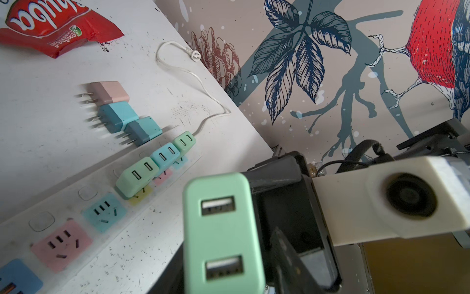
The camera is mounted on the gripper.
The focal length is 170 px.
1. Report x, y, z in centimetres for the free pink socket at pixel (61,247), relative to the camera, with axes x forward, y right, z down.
16.8, -17.6, 9.9
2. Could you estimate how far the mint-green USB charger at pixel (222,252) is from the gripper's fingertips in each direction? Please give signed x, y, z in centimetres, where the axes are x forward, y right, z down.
-4.0, -0.3, -1.7
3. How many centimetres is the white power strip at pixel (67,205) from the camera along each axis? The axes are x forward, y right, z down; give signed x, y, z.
18.5, -18.6, 6.5
